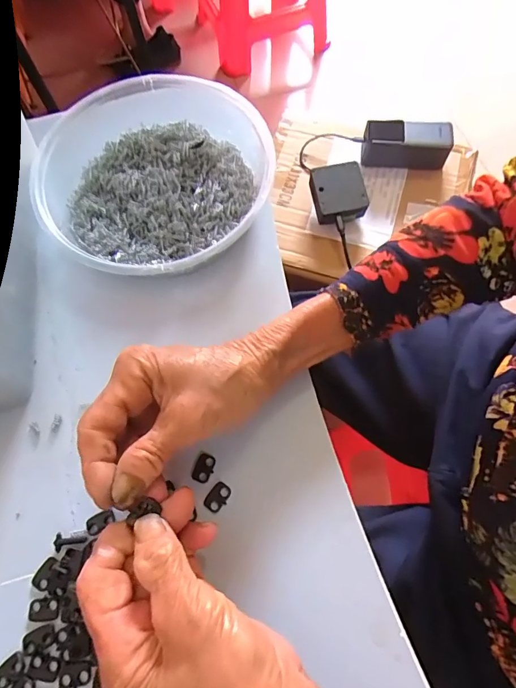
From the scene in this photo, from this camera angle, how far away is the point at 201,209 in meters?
0.337

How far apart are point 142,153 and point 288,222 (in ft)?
1.063

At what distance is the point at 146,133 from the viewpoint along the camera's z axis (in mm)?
370

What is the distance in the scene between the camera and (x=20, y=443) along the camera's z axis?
29.8cm

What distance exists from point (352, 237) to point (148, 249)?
39.0cm

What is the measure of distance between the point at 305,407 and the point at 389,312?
0.088 m

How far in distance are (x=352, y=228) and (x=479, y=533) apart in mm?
456

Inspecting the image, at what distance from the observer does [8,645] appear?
0.248 metres

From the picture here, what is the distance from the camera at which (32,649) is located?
24.6 cm

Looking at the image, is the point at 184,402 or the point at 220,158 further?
the point at 220,158

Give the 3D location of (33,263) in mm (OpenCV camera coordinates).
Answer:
(-181, -65, 341)

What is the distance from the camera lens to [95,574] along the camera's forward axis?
0.202 meters

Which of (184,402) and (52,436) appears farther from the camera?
(52,436)

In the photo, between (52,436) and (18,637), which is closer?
(18,637)

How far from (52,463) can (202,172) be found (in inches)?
9.80

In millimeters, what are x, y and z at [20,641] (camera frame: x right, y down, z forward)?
(-140, 175, 249)

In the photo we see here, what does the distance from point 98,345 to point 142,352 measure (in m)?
0.100

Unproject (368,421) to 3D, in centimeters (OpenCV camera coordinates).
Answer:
(12.9, 9.0, 49.5)

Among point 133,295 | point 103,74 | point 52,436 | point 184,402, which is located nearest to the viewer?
point 184,402

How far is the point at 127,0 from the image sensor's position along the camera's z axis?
129.1cm

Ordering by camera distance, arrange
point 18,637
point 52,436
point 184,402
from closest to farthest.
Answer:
1. point 184,402
2. point 18,637
3. point 52,436

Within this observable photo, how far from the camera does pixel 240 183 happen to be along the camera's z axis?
0.347 metres

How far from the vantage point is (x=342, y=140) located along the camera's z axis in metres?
0.687
